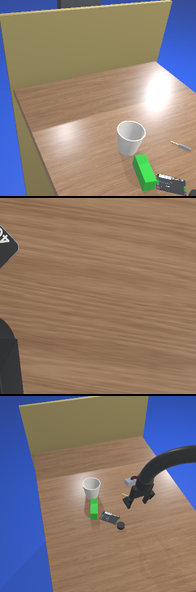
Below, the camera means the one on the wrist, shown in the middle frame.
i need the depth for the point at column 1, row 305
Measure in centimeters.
roughly 18.8 cm

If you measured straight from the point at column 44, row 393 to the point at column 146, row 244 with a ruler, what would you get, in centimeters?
roughly 10.3 cm

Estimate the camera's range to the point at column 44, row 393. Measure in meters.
roughly 0.198 m

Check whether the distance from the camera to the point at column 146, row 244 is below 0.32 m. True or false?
true

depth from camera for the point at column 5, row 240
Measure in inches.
roughly 7.1 in

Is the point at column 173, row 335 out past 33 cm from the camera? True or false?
false

